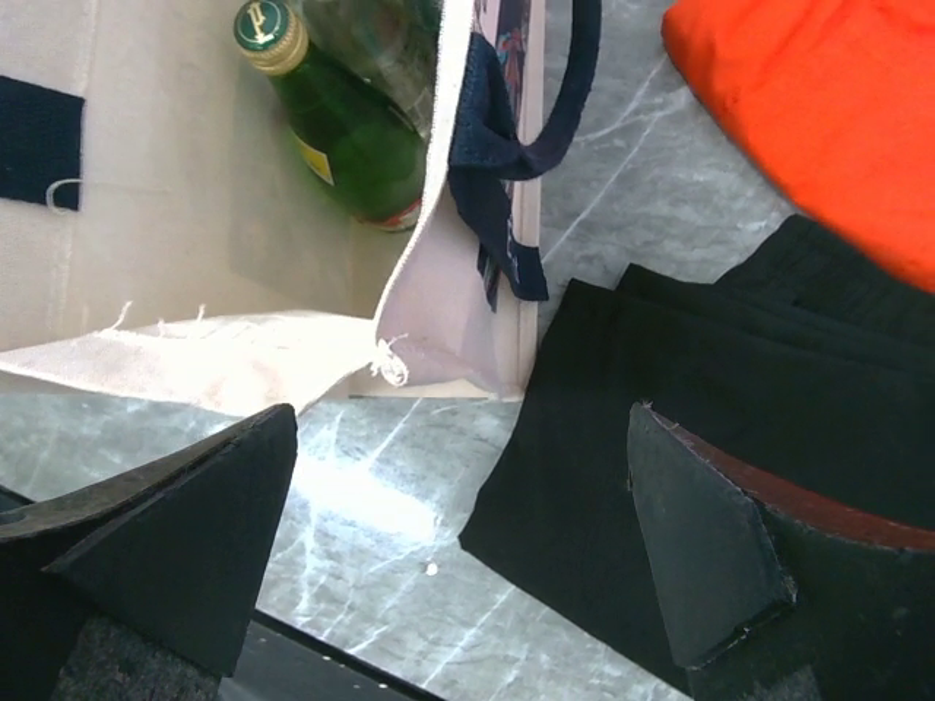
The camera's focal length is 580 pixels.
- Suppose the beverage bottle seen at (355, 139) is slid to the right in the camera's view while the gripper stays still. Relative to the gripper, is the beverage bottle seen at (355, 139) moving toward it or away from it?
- Toward it
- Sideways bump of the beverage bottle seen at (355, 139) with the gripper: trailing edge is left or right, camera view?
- Right
